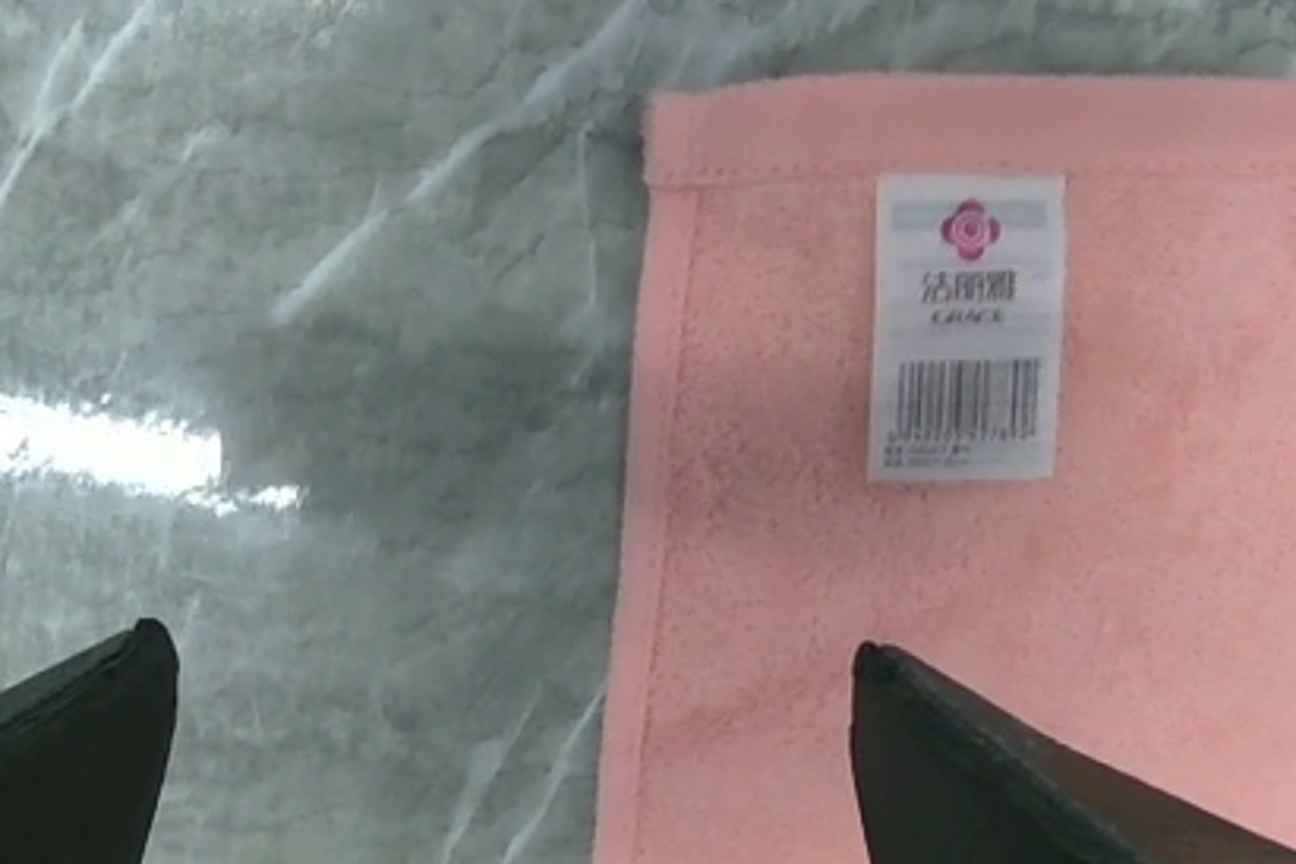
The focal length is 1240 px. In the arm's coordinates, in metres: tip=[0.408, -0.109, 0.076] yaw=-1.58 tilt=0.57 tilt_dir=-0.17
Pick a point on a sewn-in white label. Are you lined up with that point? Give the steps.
Sewn-in white label: pixel (972, 244)
Where the gripper would land: (487, 507)
Offset right in the image ~ 0.079 m
Offset up in the image ~ 0.044 m
Image right, in the arm's axes = (cos(yaw), sin(yaw)) = (cos(-1.58), sin(-1.58)) = (-0.009, -1.000)
Image up, in the arm's axes = (-sin(yaw), cos(yaw)) = (1.000, -0.009)
Move = offset right * image right + offset up * image up = 0.079 * (-0.009, -1.000) + 0.044 * (1.000, -0.009) = (0.043, -0.079) m
Goal = tip + move = (0.408, -0.109) + (0.043, -0.079) = (0.451, -0.188) m
Length of the move = sqrt(0.043**2 + (-0.079)**2) = 0.090 m
Lined up (within 0.02 m)? 0.090 >= 0.02, so no
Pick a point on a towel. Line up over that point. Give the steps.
Towel: pixel (1266, 575)
Where the gripper would land: (487, 507)
Offset right in the image ~ 0.142 m
Offset up in the image ~ -0.016 m
Image right, in the arm's axes = (cos(yaw), sin(yaw)) = (cos(-1.58), sin(-1.58)) = (-0.009, -1.000)
Image up, in the arm's axes = (-sin(yaw), cos(yaw)) = (1.000, -0.009)
Move = offset right * image right + offset up * image up = 0.142 * (-0.009, -1.000) + (-0.016) * (1.000, -0.009) = (-0.017, -0.142) m
Goal = tip + move = (0.408, -0.109) + (-0.017, -0.142) = (0.391, -0.251) m
Length of the move = sqrt((-0.017)**2 + (-0.142)**2) = 0.143 m
Already lined up (within 0.02 m)? 0.143 >= 0.02, so no
